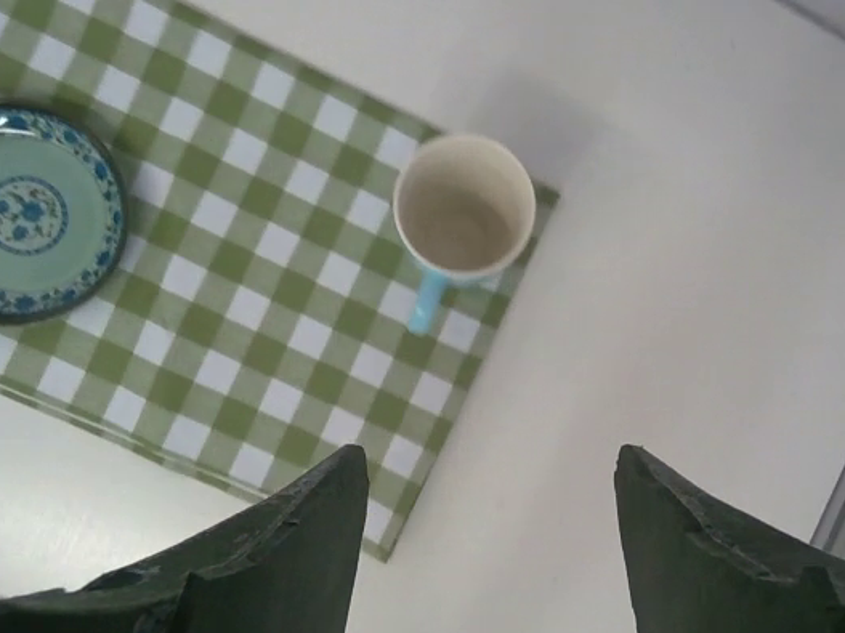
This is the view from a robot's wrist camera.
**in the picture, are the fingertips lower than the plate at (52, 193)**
Yes

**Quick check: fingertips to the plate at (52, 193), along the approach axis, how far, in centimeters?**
Around 29.1 centimeters

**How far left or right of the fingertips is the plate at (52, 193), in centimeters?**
30.2 centimeters left

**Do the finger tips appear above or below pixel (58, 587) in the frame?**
Above

